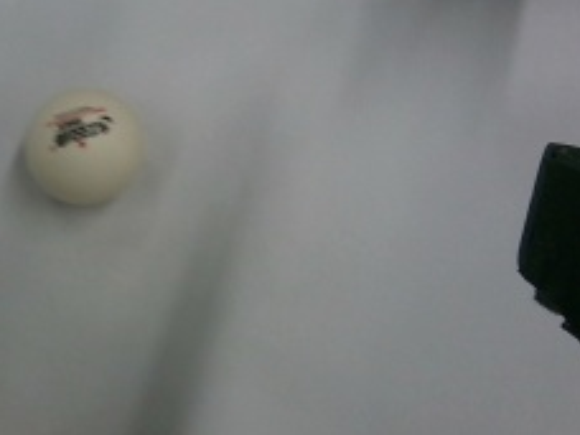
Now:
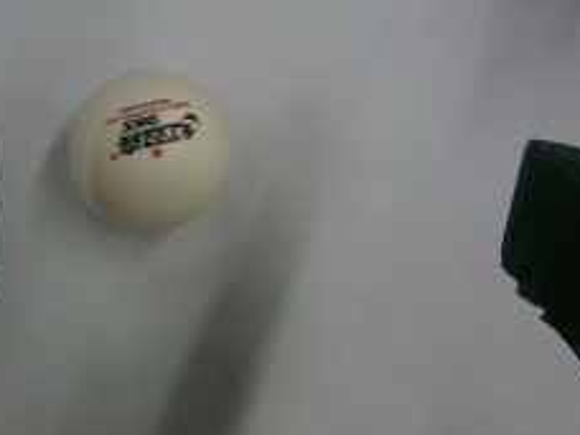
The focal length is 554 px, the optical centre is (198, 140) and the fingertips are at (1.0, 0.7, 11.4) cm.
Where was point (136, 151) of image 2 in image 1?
[67, 144]
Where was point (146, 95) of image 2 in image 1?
[73, 104]
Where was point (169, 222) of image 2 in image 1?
[99, 198]
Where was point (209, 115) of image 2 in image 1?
[124, 117]
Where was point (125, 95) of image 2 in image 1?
[60, 105]
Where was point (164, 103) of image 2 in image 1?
[87, 109]
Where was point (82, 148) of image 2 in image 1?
[33, 146]
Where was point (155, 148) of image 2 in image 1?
[80, 142]
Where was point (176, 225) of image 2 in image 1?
[107, 202]
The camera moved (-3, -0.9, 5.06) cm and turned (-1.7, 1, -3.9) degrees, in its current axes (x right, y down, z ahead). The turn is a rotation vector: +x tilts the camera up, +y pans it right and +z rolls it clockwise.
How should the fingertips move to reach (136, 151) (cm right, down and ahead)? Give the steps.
Same point in image 1: (67, 144)
Lens distortion: small
Without the rotation = (67, 144) rotated by (1.7, -1, 3.9) degrees = (57, 118)
Parallax in x = 57 - 136 = -79 px
Pixels from centre = 57 - 198 = -141 px
Depth = (focal length · move right - pixels from centre · move ahead) / parallax = (554 · (-3) - (-141) · 5.06) / (-79) = (-1662 - (-713.46)) / (-79) = -948.54 / (-79) = 12.0 cm
Right of the camera = (x - centre x) · depth / focal length = (136 - 198) · 12.0 / 554 = -1.3 cm
Down from the camera = (y - centre y) · depth / focal length = (151 - 140) · 12.0 / 554 = 0.2 cm
Offset = (right, down, depth) - fingertips = (-1.3, 0.2, 12.0) - (1.0, 0.7, 11.4) = (-2.3, -0.5, 0.6) cm
Between the fingers? maybe
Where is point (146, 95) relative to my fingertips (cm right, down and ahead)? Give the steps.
Same point in image 1: (73, 104)
Lens distortion: small
Without the rotation = (73, 104) rotated by (1.7, -1, 3.9) degrees = (66, 78)
Parallax in x = 66 - 146 = -80 px
Pixels from centre = 66 - 198 = -132 px
Depth = (focal length · move right - pixels from centre · move ahead) / parallax = (554 · (-3) - (-132) · 5.06) / (-80) = (-1662 - (-667.92)) / (-80) = -994.08 / (-80) = 12.4 cm
Right of the camera = (x - centre x) · depth / focal length = (146 - 198) · 12.4 / 554 = -1.2 cm
Down from the camera = (y - centre y) · depth / focal length = (95 - 140) · 12.4 / 554 = -1.0 cm
Offset = (right, down, depth) - fingertips = (-1.2, -1.0, 12.4) - (1.0, 0.7, 11.4) = (-2.2, -1.7, 1.0) cm
Between the fingers? no
